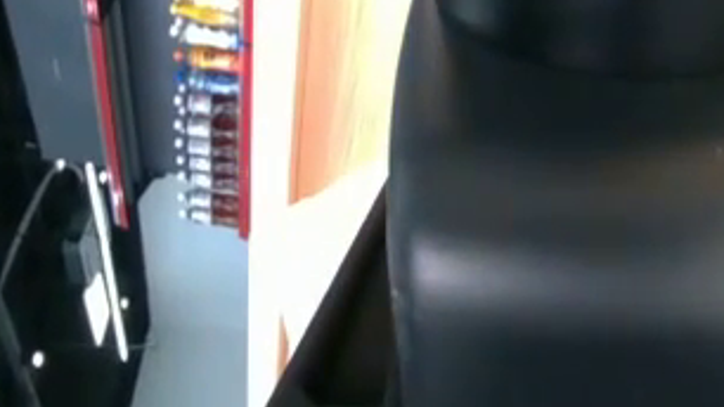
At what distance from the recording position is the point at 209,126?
2.295 meters

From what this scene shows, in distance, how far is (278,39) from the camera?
0.414m

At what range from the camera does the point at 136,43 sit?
2.227m

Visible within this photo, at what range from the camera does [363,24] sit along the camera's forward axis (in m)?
0.454

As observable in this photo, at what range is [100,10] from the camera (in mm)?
2078

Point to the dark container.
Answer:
[642, 322]
